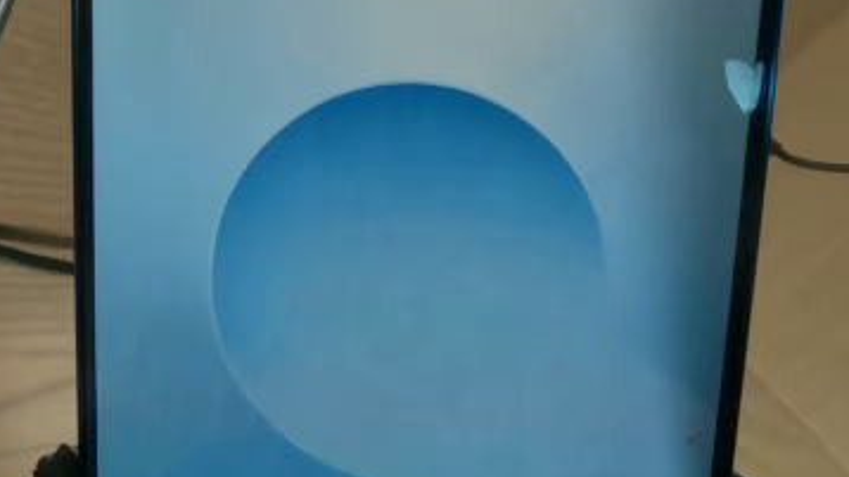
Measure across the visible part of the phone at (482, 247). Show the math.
Physical size ≈ 7.4 cm
Endpoints: (79, 247), (755, 247)
Size in the image = 755 - 79 = 676 px
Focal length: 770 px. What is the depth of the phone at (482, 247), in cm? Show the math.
Distance from the camera = focal length · physical size / size in the image = 770 · 7.4 / 676 = 8.4 cm
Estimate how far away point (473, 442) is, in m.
0.088
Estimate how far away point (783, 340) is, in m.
0.767
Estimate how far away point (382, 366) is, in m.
0.087
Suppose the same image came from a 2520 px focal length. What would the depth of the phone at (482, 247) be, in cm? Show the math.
Distance from the camera = focal length · physical size / size in the image = 2520 · 7.4 / 676 = 27.6 cm
